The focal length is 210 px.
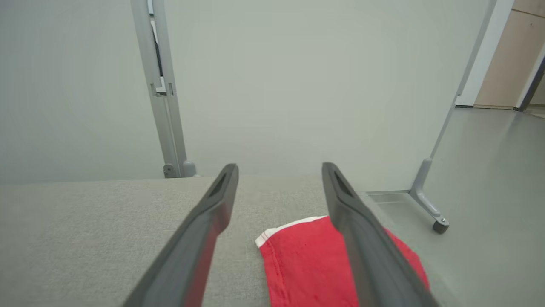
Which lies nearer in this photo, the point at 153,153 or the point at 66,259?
the point at 66,259

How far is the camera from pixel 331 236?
9.50 inches

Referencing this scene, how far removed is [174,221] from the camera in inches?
11.75

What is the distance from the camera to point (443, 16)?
51.8 cm

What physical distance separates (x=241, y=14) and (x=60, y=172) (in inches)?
27.84

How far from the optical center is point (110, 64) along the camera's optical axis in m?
0.509

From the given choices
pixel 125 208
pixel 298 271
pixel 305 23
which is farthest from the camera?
pixel 305 23

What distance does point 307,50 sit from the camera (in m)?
0.540

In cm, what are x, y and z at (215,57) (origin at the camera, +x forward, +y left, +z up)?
(53.3, 14.4, 24.1)

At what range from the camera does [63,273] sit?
0.718 ft

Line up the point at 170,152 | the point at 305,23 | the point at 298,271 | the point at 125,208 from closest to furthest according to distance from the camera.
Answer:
the point at 298,271 → the point at 125,208 → the point at 305,23 → the point at 170,152

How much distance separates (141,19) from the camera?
477 millimetres

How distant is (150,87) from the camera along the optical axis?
0.547m

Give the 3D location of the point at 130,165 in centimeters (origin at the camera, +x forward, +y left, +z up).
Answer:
(64.3, 43.6, -4.1)

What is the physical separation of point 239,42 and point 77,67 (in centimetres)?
40.5

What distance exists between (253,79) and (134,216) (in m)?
0.418

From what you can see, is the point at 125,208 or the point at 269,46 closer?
the point at 125,208

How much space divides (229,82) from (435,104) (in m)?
0.633

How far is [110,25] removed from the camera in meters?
0.474

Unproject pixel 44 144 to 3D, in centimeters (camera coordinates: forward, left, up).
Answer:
(57.4, 65.2, 2.3)

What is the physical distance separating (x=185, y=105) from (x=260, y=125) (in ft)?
0.717

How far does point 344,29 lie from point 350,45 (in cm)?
4.2

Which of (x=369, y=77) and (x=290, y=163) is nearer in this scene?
(x=369, y=77)
